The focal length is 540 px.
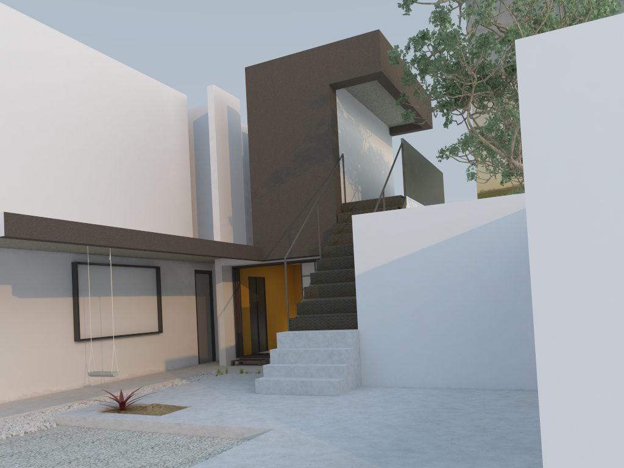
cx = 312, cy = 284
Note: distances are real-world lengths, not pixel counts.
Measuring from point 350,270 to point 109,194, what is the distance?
15.1ft

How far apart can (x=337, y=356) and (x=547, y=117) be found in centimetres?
476

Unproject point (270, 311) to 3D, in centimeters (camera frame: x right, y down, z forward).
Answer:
(-97, 62, 1265)

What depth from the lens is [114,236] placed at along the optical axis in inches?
275

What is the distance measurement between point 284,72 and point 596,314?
29.3 ft

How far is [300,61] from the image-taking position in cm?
988

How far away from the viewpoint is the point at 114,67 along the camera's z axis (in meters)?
9.81

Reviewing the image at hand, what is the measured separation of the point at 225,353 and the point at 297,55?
19.3 ft

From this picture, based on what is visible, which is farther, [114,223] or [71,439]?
[114,223]

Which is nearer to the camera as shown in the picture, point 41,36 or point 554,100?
point 554,100

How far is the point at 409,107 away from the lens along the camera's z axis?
11006mm

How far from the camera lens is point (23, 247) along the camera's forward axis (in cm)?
775

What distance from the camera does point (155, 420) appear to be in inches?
215

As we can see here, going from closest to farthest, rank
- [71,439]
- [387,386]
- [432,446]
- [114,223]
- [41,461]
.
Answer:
[432,446], [41,461], [71,439], [387,386], [114,223]

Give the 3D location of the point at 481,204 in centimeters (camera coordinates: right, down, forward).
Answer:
(200, -95, 638)

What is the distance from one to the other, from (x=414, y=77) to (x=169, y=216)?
5402 millimetres

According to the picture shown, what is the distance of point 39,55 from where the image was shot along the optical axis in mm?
8407

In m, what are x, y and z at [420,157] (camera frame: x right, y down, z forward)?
(2.12, -2.49, 10.53)

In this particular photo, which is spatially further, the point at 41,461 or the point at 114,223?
the point at 114,223

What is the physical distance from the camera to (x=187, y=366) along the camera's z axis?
36.4ft

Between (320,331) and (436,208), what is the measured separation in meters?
2.17

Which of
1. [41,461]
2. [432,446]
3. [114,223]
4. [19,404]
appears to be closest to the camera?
[432,446]

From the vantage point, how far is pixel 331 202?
31.4ft
